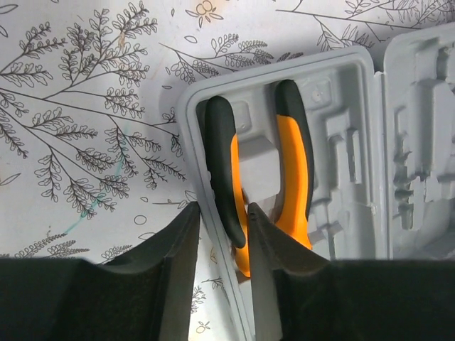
[request] From the wrist camera view, how far is the shallow grey plastic tray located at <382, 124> from the fingertips?
[reply] Approximately 12.7 cm
[request] From the wrist camera view, how far is the pliers located at <222, 142> from the fingertips?
[reply] Approximately 3.8 cm
